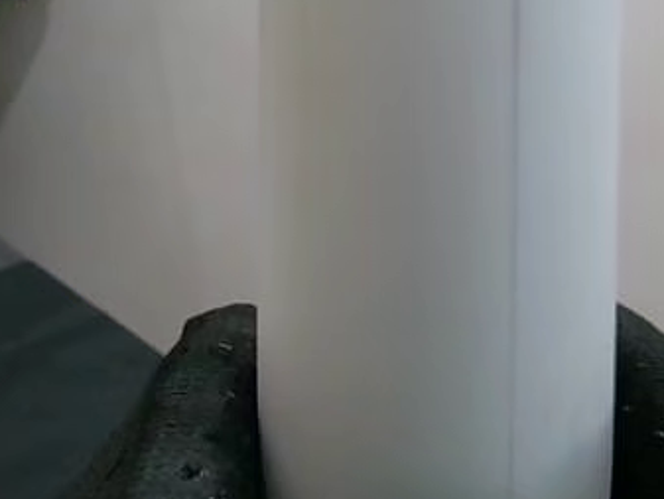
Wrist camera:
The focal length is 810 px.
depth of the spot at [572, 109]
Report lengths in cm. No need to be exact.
6 centimeters

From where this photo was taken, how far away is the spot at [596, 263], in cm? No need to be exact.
7 centimeters

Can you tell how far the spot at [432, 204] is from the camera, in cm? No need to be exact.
6 centimeters

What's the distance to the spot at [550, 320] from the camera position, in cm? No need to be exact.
6 centimeters

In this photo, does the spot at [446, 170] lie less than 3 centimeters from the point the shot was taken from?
No

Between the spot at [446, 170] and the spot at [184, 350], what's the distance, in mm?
33 millimeters

